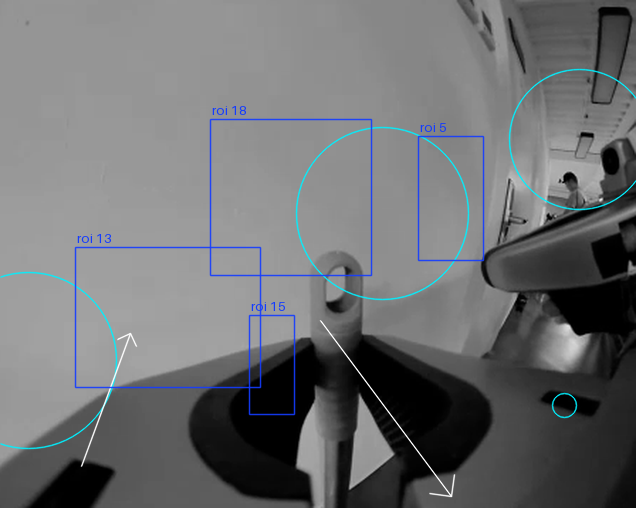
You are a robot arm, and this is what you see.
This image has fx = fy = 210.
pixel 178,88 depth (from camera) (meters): 0.091
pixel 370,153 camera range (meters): 0.181
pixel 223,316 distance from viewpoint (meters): 0.147
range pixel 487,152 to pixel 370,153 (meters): 0.402
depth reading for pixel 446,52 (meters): 0.205
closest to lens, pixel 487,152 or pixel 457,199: pixel 457,199
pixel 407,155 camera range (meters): 0.211
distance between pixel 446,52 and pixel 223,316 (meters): 0.436
